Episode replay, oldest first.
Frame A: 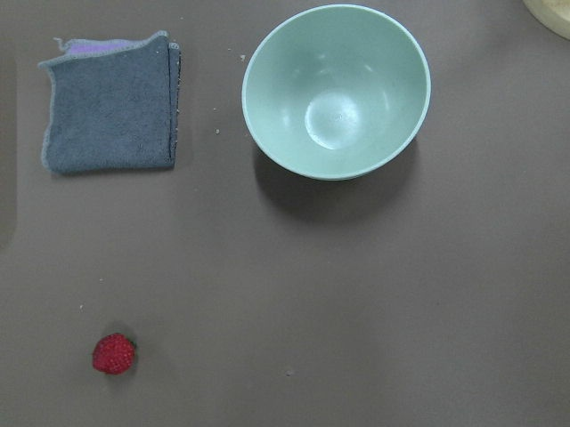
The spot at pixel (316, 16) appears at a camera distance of 313 mm.
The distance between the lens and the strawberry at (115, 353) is 321 mm.
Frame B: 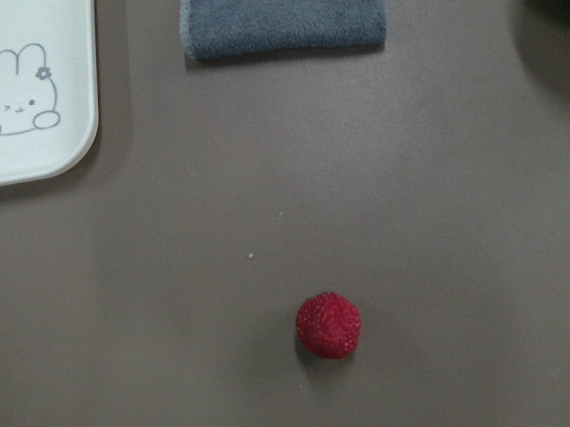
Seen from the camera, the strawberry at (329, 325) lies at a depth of 190 mm.
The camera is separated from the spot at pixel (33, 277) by 243 mm.
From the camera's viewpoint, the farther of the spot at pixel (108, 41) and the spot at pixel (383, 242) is the spot at pixel (108, 41).
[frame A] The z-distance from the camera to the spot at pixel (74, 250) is 370 mm.
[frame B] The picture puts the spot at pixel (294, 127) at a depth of 243 mm.
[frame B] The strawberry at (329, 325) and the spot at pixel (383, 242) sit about 60 mm from each other.
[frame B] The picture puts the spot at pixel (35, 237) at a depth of 248 mm.
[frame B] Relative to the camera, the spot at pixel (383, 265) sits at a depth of 222 mm.
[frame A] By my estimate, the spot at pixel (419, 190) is 329 mm from the camera.
